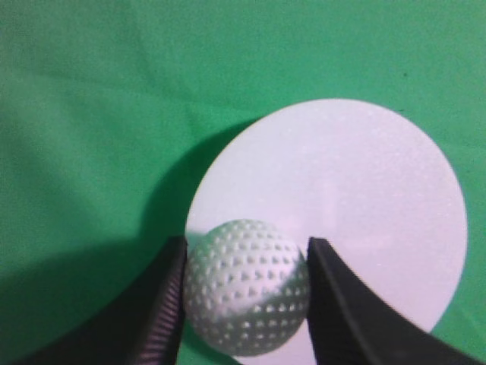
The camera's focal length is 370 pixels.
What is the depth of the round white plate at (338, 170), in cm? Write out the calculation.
Actual size ≈ 11.2 cm
Edges: (220, 153), (466, 241)
Apparent size = √((466 - 220)² + (241 - 153)²) = 261 px
Depth = focal length × actual size / apparent size = 370 × 11.2 / 261 = 15.9 cm
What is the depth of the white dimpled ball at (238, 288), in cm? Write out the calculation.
Actual size ≈ 3.5 cm
Edges: (184, 288), (309, 288)
Apparent size = 309 - 184 = 125 px
Depth = focal length × actual size / apparent size = 370 × 3.5 / 125 = 10.4 cm
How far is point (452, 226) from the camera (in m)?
0.161
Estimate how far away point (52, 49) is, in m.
0.170
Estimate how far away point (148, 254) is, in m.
0.169
